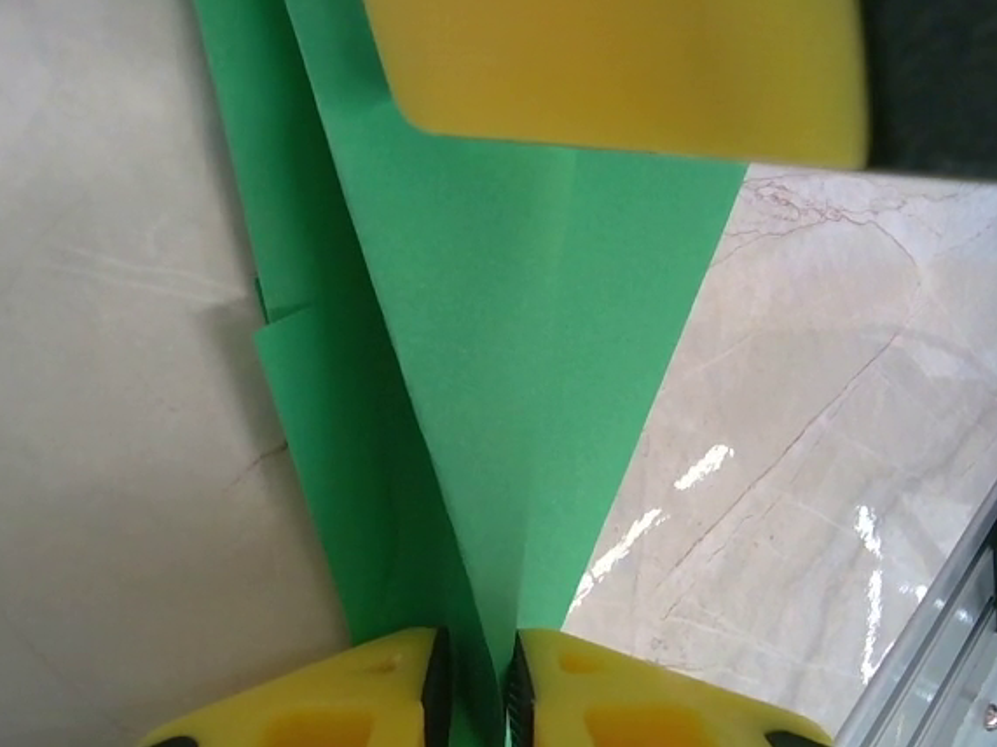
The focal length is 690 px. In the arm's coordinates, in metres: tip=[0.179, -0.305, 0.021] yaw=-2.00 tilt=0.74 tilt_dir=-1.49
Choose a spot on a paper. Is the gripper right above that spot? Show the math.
Paper: pixel (515, 419)
Going straight down, the gripper lands at: (477, 662)
Gap right in the image ≈ 0.006 m
Gap up in the image ≈ 0.033 m
Image right, in the arm's axes = (cos(yaw), sin(yaw)) = (cos(-2.00), sin(-2.00)) = (-0.416, -0.909)
Image up, in the arm's axes = (-sin(yaw), cos(yaw)) = (0.909, -0.416)
Move = gap right × image right + gap up × image up = 0.006 × (-0.416, -0.909) + 0.033 × (0.909, -0.416) = (0.028, -0.019) m
New position = tip + move = (0.179, -0.305) + (0.028, -0.019) = (0.207, -0.324) m
Length of the move = √(0.028² + (-0.019)²) = 0.034 m
Lined up (within 0.02 m)? 0.034 ≥ 0.02, so no
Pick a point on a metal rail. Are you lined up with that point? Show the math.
Metal rail: pixel (945, 629)
Going straight down, the gripper lands at: (477, 662)
Gap right in the image ≈ 0.208 m
Gap up in the image ≈ -0.060 m, ignoring height (the point only appears above the landing spot because of the viewpoint)
Image right, in the arm's axes = (cos(yaw), sin(yaw)) = (cos(-2.00), sin(-2.00)) = (-0.416, -0.909)
Image up, in the arm's axes = (-sin(yaw), cos(yaw)) = (0.909, -0.416)
Move = gap right × image right + gap up × image up = 0.208 × (-0.416, -0.909) + (-0.060) × (0.909, -0.416) = (-0.141, -0.164) m
New position = tip + move = (0.179, -0.305) + (-0.141, -0.164) = (0.038, -0.469) m
Length of the move = √((-0.141)² + (-0.164)²) = 0.216 m
Lined up (within 0.02 m)? 0.216 ≥ 0.02, so no
